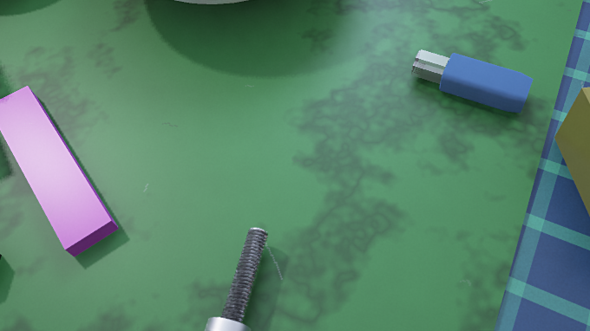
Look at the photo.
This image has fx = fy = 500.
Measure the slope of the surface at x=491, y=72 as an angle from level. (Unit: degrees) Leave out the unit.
0
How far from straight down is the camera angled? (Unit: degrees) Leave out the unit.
33
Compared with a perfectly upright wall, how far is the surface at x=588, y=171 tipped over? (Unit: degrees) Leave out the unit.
0
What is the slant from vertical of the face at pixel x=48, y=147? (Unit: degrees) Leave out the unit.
90
